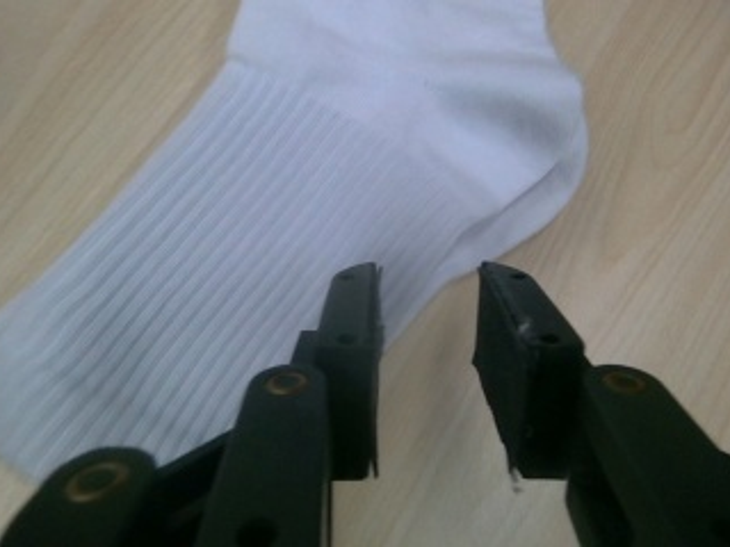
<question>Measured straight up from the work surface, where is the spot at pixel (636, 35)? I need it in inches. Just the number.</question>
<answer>0.0</answer>
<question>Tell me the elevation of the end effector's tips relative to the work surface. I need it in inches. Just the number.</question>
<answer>1.0</answer>
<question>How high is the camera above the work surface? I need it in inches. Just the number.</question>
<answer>5.2</answer>
